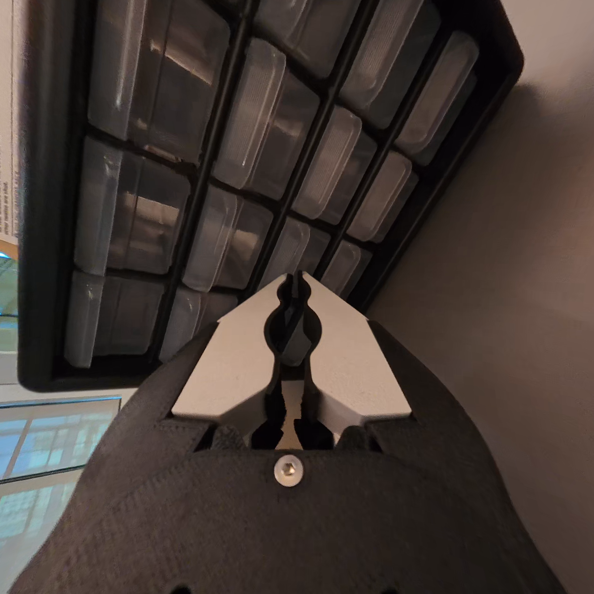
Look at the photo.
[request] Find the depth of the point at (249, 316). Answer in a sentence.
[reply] The point at (249, 316) sits 9.9 cm from the camera.
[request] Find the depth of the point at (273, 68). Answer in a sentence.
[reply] The point at (273, 68) sits 10.1 cm from the camera.
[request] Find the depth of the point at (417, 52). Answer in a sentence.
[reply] The point at (417, 52) sits 13.0 cm from the camera.
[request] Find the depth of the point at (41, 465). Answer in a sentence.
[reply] The point at (41, 465) sits 215.3 cm from the camera.
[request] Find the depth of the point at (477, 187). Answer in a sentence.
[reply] The point at (477, 187) sits 16.4 cm from the camera.
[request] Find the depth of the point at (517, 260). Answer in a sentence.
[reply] The point at (517, 260) sits 14.2 cm from the camera.
